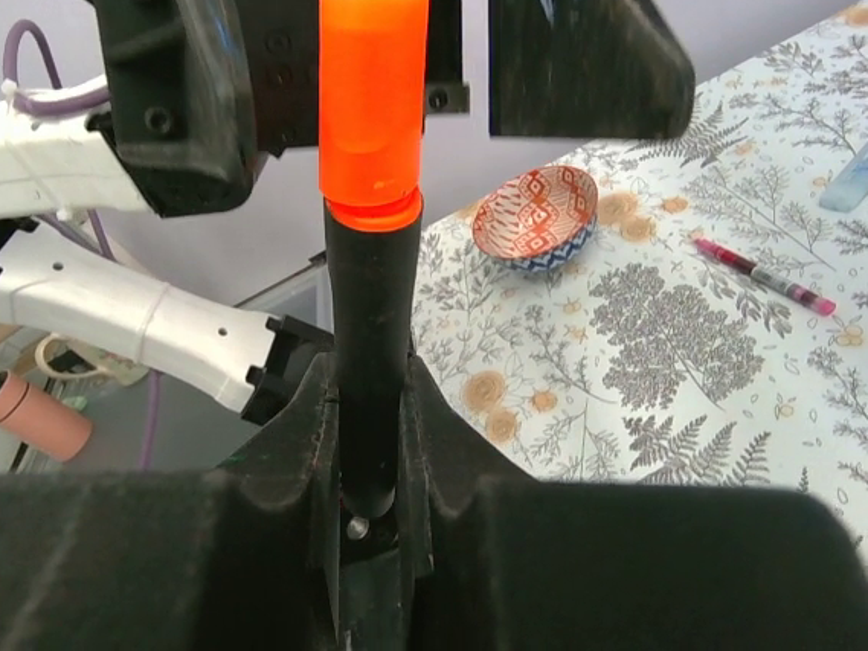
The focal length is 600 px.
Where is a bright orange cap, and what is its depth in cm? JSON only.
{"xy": [371, 17], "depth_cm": 8.0}
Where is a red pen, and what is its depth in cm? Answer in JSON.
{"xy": [798, 293], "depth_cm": 41.3}
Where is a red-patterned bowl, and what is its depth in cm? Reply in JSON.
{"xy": [537, 220], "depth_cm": 58.5}
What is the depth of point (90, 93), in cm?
28.7
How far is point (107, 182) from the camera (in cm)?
29.3
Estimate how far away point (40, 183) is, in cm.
30.9
